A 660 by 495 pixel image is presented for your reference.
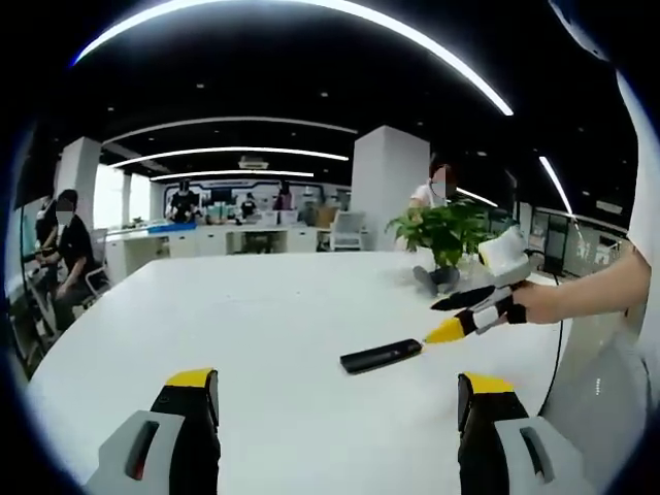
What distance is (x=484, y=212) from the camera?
0.700m

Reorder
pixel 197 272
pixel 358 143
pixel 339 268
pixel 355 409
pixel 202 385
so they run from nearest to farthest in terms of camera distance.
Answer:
pixel 202 385, pixel 355 409, pixel 197 272, pixel 339 268, pixel 358 143

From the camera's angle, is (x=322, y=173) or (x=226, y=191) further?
(x=322, y=173)

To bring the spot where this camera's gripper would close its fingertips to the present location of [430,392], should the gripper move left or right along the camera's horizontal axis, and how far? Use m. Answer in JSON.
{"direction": "right", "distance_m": 0.131}

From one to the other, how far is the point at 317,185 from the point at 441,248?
453.6 centimetres

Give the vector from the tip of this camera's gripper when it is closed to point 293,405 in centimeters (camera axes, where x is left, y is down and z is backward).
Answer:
(5.9, 12.7, -10.8)

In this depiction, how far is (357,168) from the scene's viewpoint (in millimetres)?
3429

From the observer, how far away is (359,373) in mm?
305

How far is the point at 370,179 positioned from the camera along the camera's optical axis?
3.083 metres

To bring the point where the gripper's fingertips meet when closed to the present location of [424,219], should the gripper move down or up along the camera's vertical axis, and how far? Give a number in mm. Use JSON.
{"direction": "up", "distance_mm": 220}

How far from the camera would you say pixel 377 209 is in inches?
117.22

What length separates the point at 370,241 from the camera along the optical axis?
3.116 metres

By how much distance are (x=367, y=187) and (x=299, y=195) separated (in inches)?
81.78

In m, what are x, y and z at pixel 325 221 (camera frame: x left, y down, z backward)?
(0.225, -0.618, -2.958)

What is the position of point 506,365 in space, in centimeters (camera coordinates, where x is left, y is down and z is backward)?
(-30.8, 18.5, -28.9)

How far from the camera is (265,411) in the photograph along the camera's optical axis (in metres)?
0.214

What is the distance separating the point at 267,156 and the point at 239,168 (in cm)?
71.7

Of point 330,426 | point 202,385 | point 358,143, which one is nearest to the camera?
point 202,385

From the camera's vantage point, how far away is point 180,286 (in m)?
0.566

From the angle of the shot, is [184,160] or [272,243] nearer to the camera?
[272,243]

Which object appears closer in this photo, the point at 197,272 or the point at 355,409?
the point at 355,409

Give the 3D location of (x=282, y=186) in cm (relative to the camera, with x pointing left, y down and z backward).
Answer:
(103.1, -138.3, -350.0)

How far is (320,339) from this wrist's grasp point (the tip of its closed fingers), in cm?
28.4

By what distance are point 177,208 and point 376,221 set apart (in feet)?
9.658

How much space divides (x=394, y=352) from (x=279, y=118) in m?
3.483

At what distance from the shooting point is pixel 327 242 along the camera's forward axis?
3.011m

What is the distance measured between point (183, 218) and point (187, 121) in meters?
1.567
